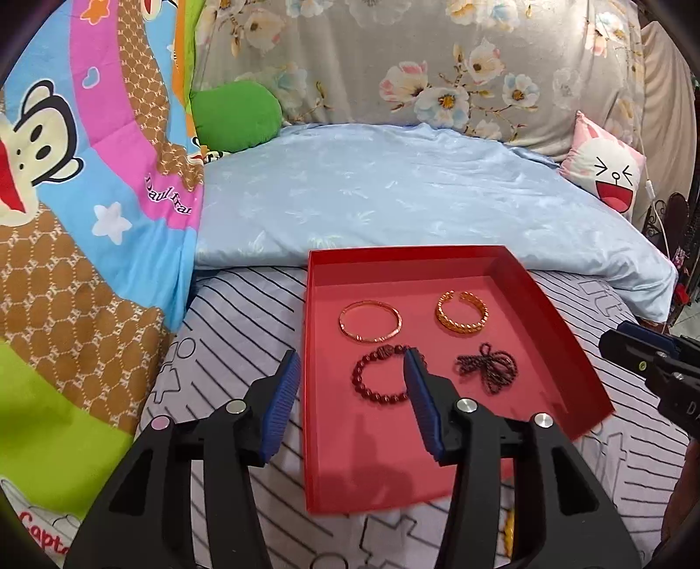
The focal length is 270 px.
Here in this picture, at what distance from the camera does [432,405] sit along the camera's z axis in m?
0.079

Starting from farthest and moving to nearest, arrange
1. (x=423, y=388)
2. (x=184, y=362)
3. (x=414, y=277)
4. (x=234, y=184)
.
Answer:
(x=234, y=184) → (x=414, y=277) → (x=184, y=362) → (x=423, y=388)

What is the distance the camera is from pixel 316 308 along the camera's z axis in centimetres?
28.0

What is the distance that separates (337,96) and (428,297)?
870 mm

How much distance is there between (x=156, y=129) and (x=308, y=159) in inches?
13.99

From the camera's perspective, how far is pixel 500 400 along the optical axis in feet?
0.635

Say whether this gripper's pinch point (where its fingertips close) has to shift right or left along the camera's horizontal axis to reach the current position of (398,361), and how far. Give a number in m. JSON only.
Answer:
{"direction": "right", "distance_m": 0.043}

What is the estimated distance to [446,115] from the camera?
846 millimetres

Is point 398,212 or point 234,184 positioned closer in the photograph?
point 398,212

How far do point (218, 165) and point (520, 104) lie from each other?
110.5cm

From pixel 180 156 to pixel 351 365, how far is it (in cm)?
51.3

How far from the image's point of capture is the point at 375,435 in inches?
7.08

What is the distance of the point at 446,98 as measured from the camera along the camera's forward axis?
31.08 inches

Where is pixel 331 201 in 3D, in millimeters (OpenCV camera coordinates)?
(-28, -128, 400)

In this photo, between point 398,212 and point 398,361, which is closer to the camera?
point 398,361

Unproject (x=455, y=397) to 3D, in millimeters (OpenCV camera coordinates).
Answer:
(36, 39, 82)

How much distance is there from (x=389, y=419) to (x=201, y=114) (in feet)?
2.902

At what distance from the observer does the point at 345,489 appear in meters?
0.147

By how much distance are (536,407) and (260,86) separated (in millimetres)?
1098

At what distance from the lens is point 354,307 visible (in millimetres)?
282

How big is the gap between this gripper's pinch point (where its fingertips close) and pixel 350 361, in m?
0.107

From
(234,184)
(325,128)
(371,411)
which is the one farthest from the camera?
(325,128)

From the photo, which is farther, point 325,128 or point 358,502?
point 325,128

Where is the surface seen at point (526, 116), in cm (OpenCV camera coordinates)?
(71.6, -68.2, 75.9)

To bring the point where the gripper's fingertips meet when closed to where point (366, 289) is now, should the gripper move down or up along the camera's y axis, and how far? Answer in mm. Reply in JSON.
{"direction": "up", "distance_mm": 29}

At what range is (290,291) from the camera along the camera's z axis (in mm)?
301

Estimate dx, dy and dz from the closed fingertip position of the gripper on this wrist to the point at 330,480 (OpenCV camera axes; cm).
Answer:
(-1.4, 10.2, 2.2)
